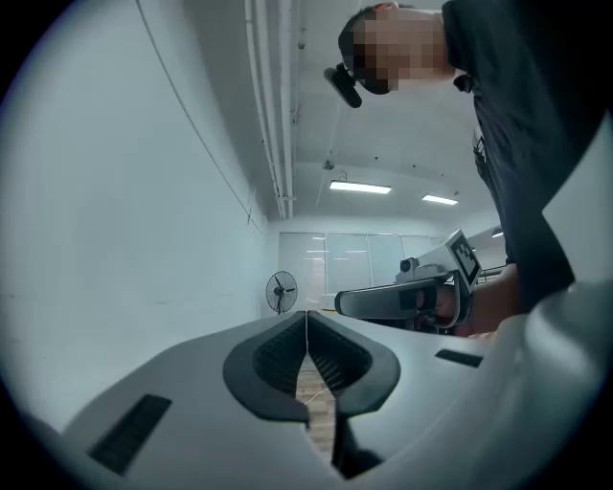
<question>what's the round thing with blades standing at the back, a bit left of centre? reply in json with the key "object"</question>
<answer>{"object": "fan"}</answer>
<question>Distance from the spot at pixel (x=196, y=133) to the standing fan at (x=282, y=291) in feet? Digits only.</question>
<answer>8.4</answer>
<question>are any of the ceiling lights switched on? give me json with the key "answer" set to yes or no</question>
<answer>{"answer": "yes"}</answer>
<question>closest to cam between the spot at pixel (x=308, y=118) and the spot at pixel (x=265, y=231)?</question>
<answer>spot at pixel (x=308, y=118)</answer>
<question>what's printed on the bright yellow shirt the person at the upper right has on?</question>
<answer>the person's shirt isn't bright yellow, it's dark.</answer>
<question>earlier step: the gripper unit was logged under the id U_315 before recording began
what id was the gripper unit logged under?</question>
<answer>the gripper unit was logged under U_315.</answer>
